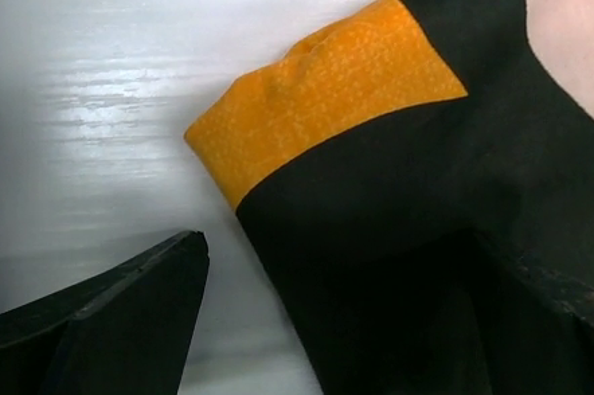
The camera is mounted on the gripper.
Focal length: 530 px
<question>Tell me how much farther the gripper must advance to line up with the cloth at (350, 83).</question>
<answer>2.9 centimeters</answer>
